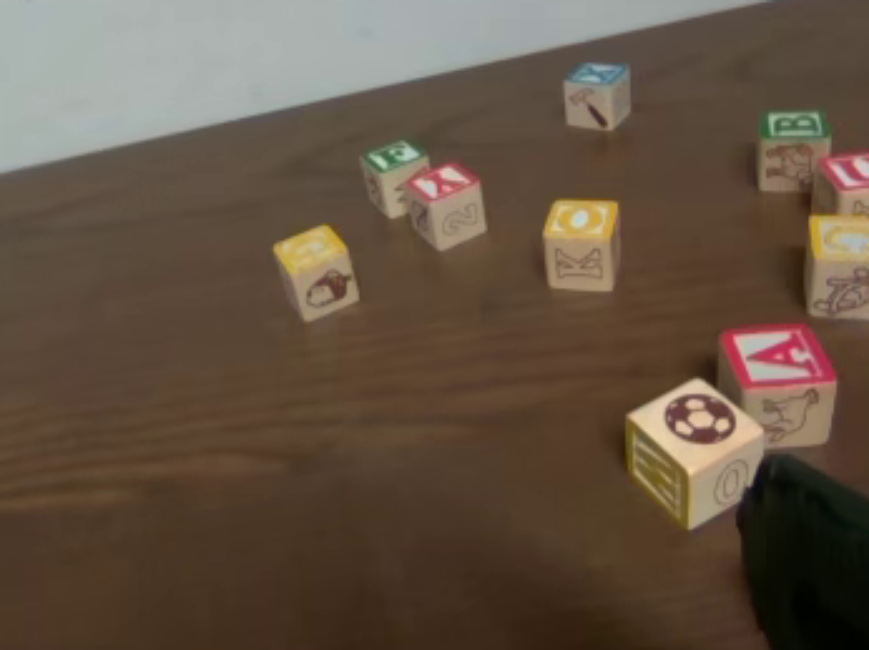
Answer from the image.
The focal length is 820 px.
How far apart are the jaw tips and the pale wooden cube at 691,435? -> 19.7cm
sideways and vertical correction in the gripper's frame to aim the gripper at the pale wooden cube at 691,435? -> 10.8cm right, then 10.3cm down
